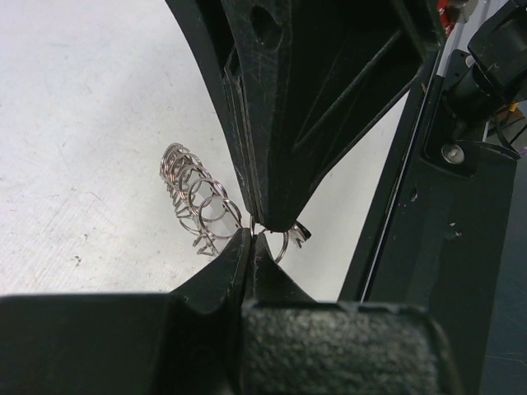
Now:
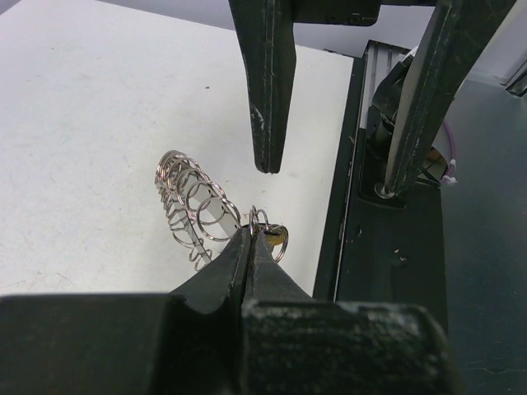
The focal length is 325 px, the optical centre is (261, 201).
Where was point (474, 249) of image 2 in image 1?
out of view
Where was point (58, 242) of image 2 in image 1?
[93, 159]
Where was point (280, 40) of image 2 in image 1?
moved
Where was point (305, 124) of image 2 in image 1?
hidden
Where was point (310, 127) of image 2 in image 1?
hidden
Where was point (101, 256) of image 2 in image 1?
[136, 181]
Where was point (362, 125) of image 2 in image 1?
[440, 72]
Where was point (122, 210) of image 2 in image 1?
[160, 134]
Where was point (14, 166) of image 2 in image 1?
[49, 69]
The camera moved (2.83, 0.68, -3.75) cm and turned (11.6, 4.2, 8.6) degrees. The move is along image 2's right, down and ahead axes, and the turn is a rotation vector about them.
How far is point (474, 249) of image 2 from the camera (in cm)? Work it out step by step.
Same point in image 1: out of view, so can't triangulate
Depth ≈ 43.8 cm
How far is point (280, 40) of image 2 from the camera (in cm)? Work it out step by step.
Same point in image 1: it moved, so can't triangulate
Depth ≈ 10.9 cm
